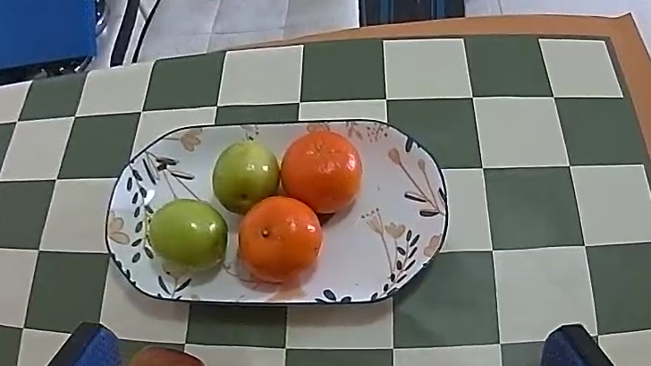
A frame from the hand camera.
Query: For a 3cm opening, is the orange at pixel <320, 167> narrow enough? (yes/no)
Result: No.
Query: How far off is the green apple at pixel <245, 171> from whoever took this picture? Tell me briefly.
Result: The range from the camera to the green apple at pixel <245, 171> is 41.7cm.
